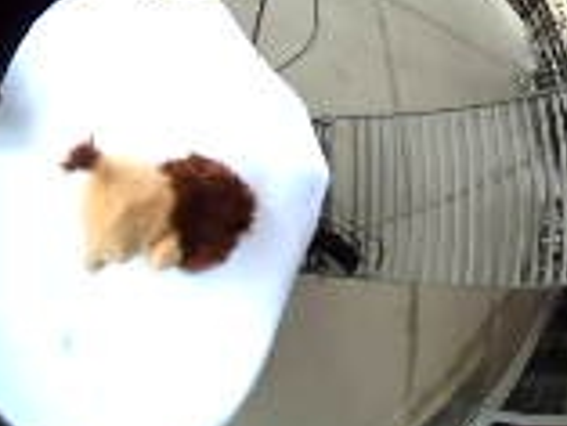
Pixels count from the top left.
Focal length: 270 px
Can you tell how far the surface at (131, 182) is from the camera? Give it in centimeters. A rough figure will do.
17
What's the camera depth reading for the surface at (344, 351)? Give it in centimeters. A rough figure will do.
153
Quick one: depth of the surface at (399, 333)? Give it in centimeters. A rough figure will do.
177
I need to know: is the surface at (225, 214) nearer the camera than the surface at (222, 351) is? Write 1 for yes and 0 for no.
1
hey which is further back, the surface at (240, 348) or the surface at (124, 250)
surface at (240, 348)
